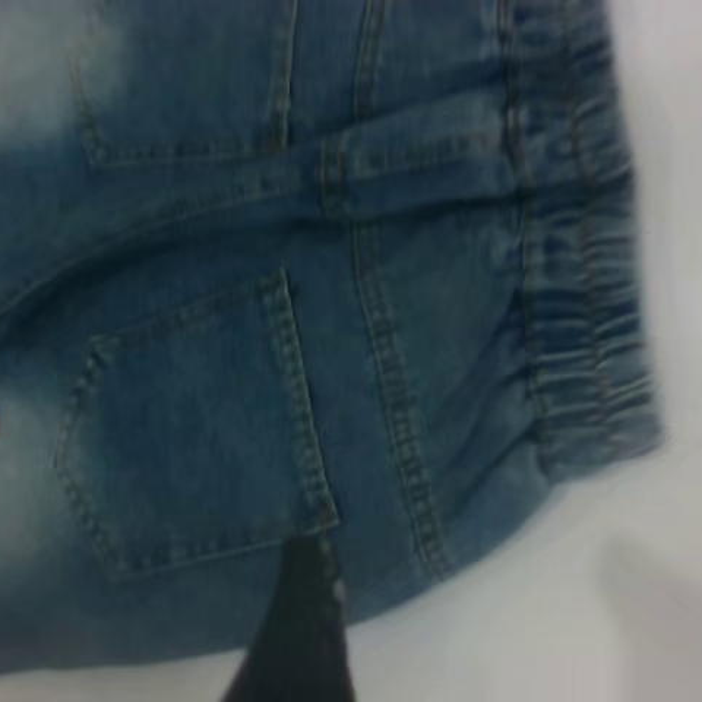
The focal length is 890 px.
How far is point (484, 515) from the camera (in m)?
0.330
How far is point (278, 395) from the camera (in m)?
0.384
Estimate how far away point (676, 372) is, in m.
0.324
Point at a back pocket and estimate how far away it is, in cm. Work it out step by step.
Location: (190, 461)
Opposite edges: (159, 318), (214, 558)
Span in pixels = sqrt((214 - 159)**2 + (558 - 318)**2) = 246 px
Real span ~ 11.5 cm
Distance = focal length * real span / span in pixels = 890 * 11.5 / 246 = 41.6 cm
